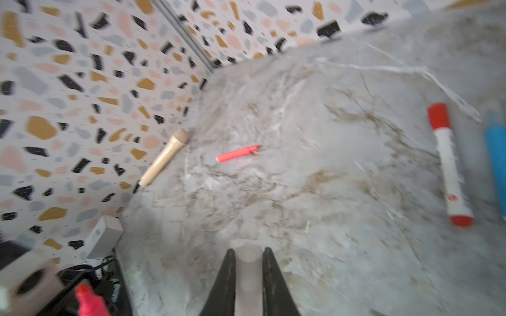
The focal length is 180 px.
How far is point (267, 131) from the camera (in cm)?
40.7
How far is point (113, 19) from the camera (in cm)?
57.7
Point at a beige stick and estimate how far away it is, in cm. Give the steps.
Pixel: (178, 141)
Opposite edges: (138, 184), (186, 131)
Apparent span = √((186 − 138)² + (184 − 131)²) = 72 px
Actual span ≈ 23.9 cm
Depth = focal length × actual span / apparent span = 180 × 23.9 / 72 = 59.8 cm
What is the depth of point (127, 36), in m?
0.61
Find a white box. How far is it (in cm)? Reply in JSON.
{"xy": [102, 238], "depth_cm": 53.1}
